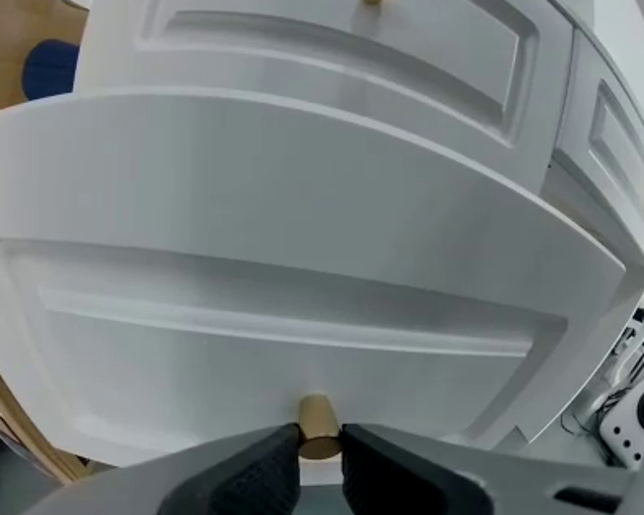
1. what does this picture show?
A wrist-camera view of a black-tipped gripper at the wooden knob of a white panelled drawer or cabinet front.
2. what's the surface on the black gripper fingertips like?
They have a fine textured pattern on their inner faces.
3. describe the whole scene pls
A gripper with black fingertips is at a round wooden knob on a white panelled furniture front. Another white panelled front with a similar knob is above it, partly cut off. There's a dark blue object on a wood-toned surface at top left, and a white item with dark holes near some black cables at lower right.
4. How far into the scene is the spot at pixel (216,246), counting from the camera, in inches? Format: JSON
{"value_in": 3.8}
